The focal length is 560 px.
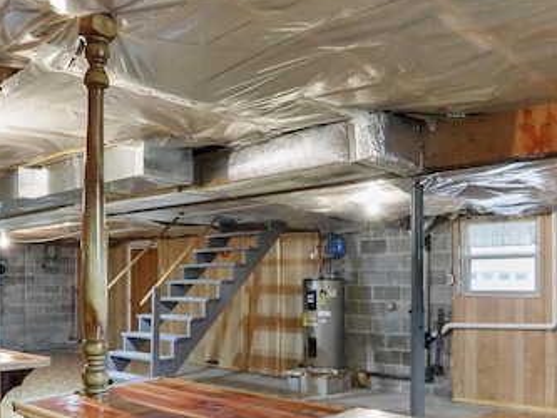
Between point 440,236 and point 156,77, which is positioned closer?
point 156,77

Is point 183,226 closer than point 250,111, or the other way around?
point 250,111

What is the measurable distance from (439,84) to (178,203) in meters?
2.03

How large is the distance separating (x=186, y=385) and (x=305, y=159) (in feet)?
4.28

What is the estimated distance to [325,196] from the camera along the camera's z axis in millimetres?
4237

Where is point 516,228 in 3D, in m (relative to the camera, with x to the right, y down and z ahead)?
(2.14, 0.21, 5.43)

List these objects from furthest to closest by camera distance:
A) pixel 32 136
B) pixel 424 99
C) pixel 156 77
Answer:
pixel 32 136 > pixel 424 99 > pixel 156 77

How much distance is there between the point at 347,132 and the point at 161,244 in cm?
570

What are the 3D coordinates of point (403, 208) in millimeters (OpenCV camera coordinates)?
(1048, 17, 4966)

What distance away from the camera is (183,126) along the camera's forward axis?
264cm

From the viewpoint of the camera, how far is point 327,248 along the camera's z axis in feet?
20.6

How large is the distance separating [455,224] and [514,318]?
3.36 feet

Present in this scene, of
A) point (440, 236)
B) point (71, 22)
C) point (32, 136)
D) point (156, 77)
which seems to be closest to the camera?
point (71, 22)

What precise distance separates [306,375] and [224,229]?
5.88 feet

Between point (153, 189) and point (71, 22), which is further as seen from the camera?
point (153, 189)

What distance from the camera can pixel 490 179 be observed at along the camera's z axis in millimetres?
3835

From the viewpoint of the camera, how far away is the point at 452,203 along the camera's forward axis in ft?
15.8

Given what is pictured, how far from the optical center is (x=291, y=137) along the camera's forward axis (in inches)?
108

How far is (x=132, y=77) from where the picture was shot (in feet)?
6.49

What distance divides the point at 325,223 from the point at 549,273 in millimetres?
2076

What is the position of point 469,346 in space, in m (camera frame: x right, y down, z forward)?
(1.82, 1.35, 5.51)

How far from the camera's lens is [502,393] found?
5279 millimetres

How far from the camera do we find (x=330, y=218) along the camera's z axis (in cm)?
570
